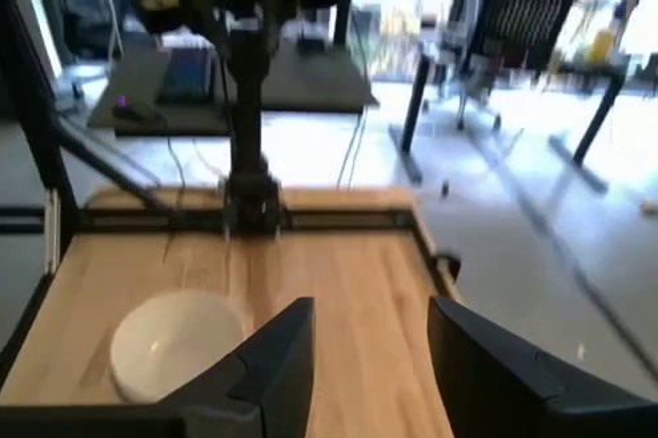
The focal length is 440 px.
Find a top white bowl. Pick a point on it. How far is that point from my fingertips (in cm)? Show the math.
Where the fingertips would meet: at (377, 314), depth ≈ 10.9 cm
Top white bowl: at (177, 333), depth ≈ 54.8 cm
Ahead = object depth − fingertip depth = 54.8 − 10.9 = 43.9 cm
Right of the fingertips ≈ -21.0 cm
Down from the fingertips ≈ 9.9 cm
Distance = √(ahead² + right² + down²) = √(43.9² + (-21.0)² + 9.9²) = 49.7 cm
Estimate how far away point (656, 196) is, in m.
3.126
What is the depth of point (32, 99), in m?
0.693
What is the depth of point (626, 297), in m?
2.258
